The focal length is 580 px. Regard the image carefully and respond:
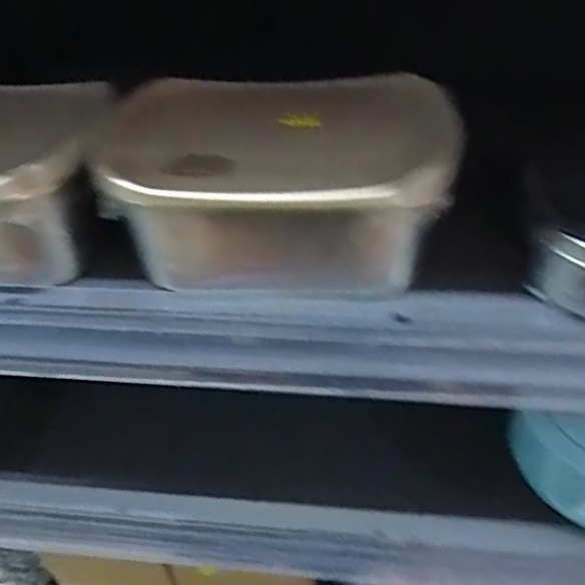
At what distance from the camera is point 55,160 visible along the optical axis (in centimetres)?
29.6

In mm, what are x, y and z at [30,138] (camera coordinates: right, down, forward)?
(-160, -94, 356)

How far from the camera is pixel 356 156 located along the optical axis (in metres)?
0.317

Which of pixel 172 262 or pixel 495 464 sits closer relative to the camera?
pixel 172 262

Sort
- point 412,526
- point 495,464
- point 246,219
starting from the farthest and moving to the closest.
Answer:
point 495,464
point 412,526
point 246,219

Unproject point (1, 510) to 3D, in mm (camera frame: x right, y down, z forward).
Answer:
(-246, 184, 492)

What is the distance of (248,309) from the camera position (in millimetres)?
322

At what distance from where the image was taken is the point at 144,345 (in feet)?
1.081

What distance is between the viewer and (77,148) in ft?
0.993

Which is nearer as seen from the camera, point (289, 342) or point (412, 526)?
point (289, 342)

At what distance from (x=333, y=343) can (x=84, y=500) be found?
30.1cm

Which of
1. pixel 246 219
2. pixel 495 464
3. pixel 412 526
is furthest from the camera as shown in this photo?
pixel 495 464

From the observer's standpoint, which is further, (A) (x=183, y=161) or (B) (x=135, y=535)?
(B) (x=135, y=535)

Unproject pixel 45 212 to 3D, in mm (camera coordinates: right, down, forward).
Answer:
(-129, -42, 304)

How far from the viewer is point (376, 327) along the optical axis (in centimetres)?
31.5

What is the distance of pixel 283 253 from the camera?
31.6 cm

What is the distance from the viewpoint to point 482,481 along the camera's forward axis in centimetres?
55.5

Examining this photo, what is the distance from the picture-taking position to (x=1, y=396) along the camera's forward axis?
0.515m

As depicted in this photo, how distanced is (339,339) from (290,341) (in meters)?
0.027

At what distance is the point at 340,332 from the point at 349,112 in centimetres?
12.4

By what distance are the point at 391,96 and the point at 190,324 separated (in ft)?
0.546

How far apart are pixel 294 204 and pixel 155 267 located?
0.300 feet
